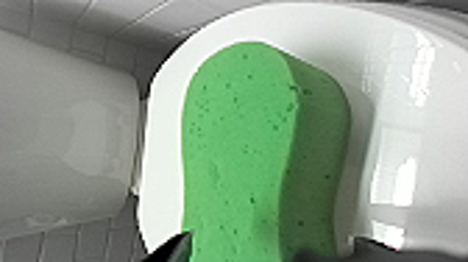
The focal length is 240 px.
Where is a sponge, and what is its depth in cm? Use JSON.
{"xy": [266, 115], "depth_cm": 14.0}
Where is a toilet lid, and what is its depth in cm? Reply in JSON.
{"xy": [396, 59], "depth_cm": 14.7}
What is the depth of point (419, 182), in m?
0.133
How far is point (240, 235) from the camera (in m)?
0.145
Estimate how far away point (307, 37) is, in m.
0.196
